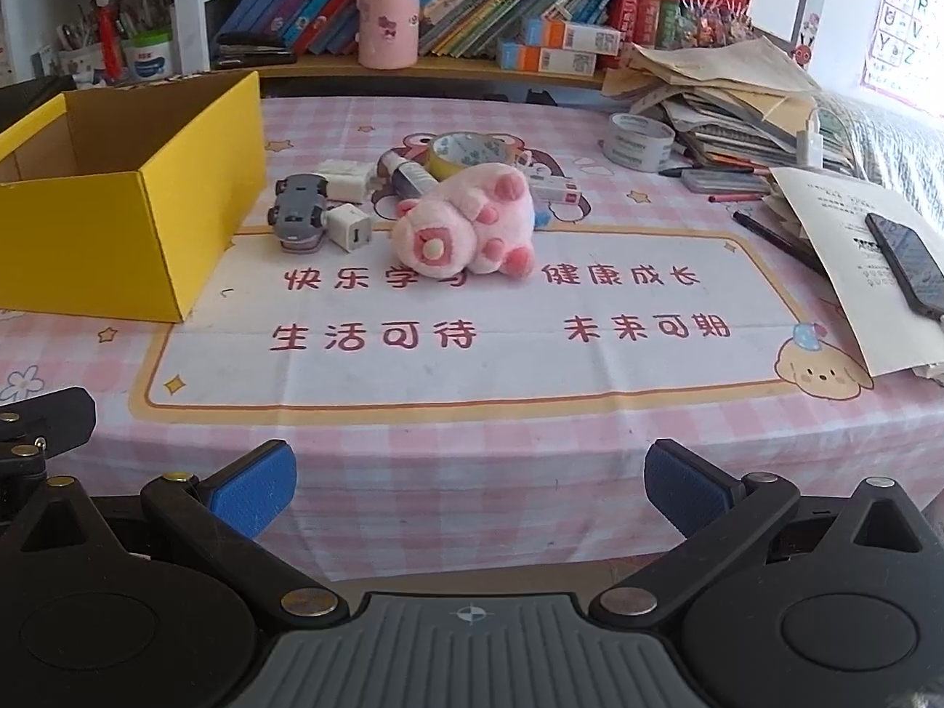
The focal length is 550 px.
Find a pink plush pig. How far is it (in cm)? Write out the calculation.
Position in the image: (467, 229)
Edges: (396, 222), (533, 219)
Size in the image = sqrt((533 - 396)^2 + (222 - 219)^2) = 137 px
Actual size ≈ 9.9 cm
Depth = focal length * actual size / size in the image = 550 * 9.9 / 137 = 39.7 cm
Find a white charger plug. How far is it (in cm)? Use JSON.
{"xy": [351, 227], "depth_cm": 40.6}
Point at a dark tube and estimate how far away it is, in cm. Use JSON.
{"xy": [409, 182], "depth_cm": 46.0}
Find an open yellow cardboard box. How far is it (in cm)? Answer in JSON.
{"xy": [82, 240], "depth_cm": 29.1}
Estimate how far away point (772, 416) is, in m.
0.321
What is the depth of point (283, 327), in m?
0.350
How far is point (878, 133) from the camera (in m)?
0.874
